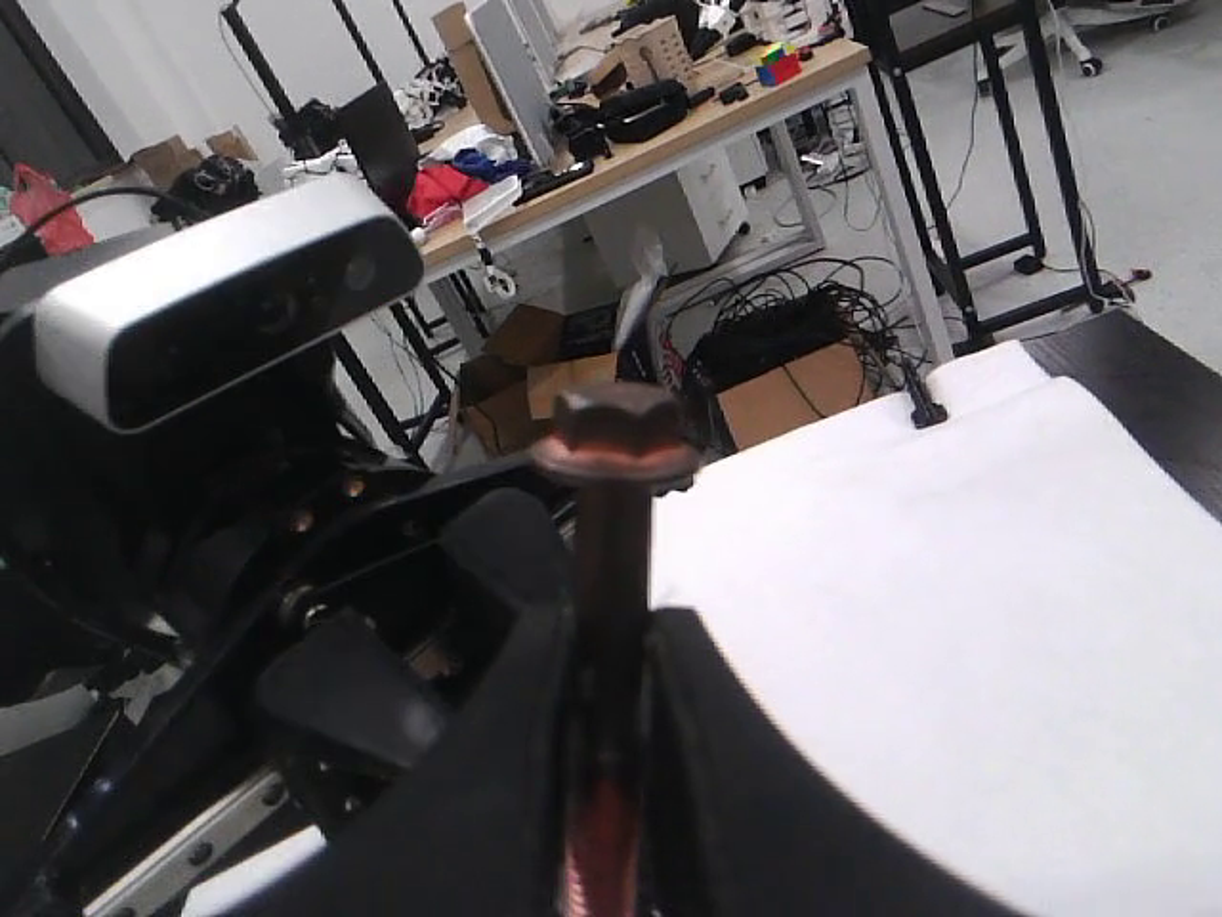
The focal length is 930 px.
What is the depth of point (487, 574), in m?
0.181
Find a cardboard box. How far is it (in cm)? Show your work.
Pixel: (825, 383)
Edge pixels: (727, 424), (861, 368)
Size in the image = sqrt((861 - 727)^2 + (424 - 368)^2) = 145 px
Real size: about 30.0 cm
Distance = focal length * real size / size in the image = 930 * 30.0 / 145 = 192.4 cm
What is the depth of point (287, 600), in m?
0.175
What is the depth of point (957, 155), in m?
3.029
